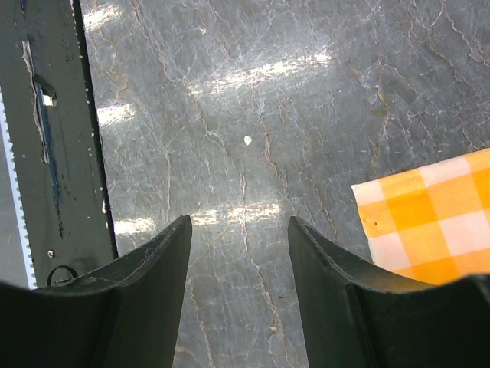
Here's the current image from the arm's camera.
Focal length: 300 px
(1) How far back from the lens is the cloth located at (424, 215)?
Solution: 19.9 centimeters.
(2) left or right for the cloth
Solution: Right.
